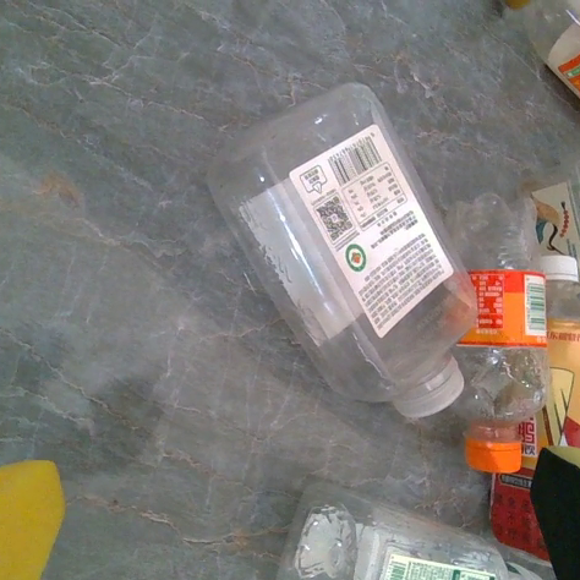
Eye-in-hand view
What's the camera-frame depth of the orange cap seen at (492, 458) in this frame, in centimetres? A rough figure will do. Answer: The depth is 27 centimeters.
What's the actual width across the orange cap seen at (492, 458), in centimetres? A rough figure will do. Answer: Looks like 2 centimeters.
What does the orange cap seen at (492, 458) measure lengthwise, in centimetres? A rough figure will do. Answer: About 3 centimeters, I think.
